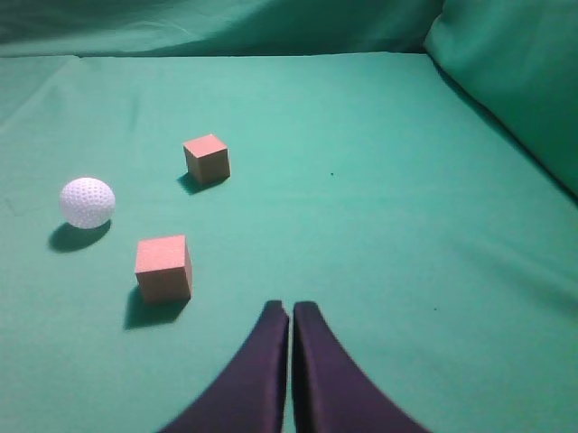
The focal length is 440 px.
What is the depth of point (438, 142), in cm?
44.2
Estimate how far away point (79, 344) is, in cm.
26.8
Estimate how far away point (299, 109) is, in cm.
50.9
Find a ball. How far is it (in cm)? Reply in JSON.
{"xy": [87, 198], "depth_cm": 33.1}
